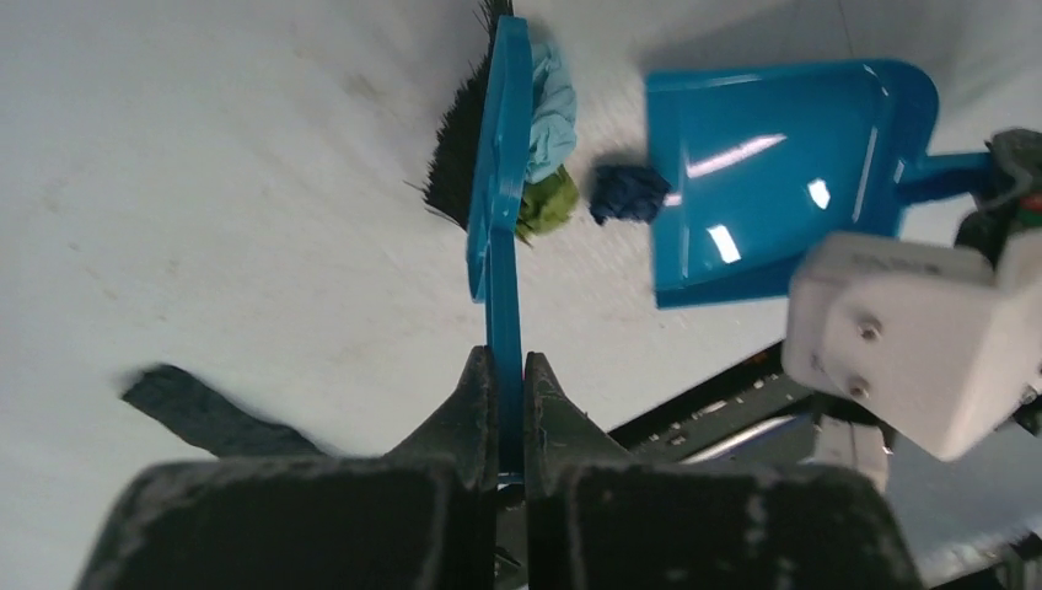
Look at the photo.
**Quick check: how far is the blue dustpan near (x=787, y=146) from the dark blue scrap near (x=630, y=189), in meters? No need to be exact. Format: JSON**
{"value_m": 0.08}

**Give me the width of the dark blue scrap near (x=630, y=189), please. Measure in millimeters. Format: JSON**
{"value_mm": 33}

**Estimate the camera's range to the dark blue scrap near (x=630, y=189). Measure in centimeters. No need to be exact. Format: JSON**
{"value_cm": 24}

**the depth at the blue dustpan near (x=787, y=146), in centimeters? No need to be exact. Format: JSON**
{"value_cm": 25}

